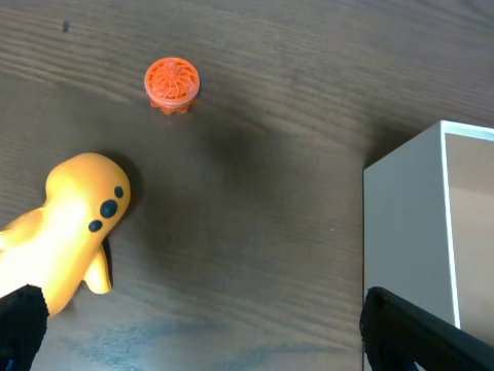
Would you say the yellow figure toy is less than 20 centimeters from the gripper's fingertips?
yep
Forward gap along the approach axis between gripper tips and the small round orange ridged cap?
25.2 centimeters
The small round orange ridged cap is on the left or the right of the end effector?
left
